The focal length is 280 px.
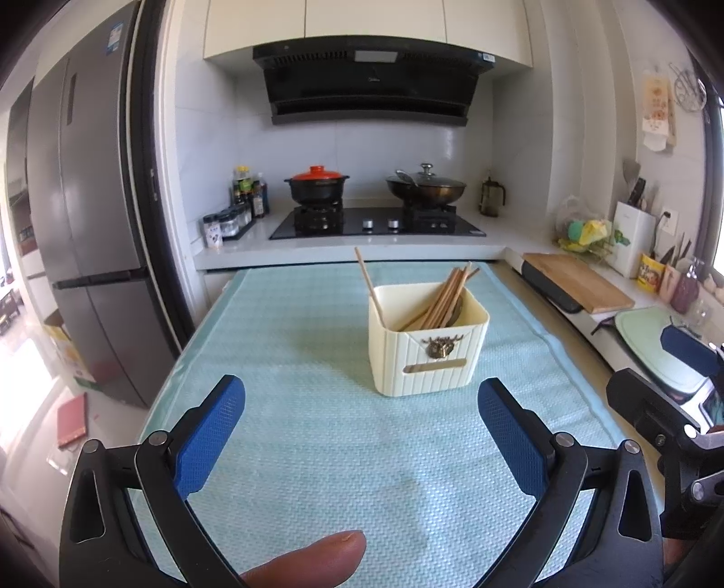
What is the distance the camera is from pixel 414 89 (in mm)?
913

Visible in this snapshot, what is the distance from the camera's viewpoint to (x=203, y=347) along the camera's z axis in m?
0.503

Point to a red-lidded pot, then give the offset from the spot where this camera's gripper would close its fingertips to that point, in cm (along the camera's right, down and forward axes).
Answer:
(317,183), offset (-15.1, -44.9, 80.4)

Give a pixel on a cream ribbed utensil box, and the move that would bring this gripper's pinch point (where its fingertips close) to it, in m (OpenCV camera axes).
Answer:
[428,344], offset (0.090, 0.024, 0.227)

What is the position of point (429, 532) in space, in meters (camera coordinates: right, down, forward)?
(0.076, 0.255, 0.220)

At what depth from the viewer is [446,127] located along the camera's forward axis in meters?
1.129

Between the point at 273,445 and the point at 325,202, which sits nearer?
the point at 273,445

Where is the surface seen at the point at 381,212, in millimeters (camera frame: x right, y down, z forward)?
(94, -379, 1174)

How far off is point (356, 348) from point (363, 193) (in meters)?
0.987

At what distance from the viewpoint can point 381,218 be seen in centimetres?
108.9

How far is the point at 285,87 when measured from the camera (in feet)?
2.860

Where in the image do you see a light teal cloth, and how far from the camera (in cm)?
[317, 407], 39.2 cm

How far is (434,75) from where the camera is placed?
849 millimetres

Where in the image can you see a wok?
[426,186]

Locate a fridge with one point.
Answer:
(86, 226)

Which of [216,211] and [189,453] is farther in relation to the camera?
[216,211]

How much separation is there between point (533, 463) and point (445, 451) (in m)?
0.306

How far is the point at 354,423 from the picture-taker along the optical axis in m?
0.368

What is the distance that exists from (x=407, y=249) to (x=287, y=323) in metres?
0.436

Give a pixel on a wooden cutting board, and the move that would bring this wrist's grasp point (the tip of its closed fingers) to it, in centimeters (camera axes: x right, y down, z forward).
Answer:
[577,283], offset (55.5, -7.6, 42.2)

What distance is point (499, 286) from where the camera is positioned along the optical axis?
71.5 cm

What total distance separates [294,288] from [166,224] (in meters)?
0.454

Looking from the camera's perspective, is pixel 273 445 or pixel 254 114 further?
pixel 254 114
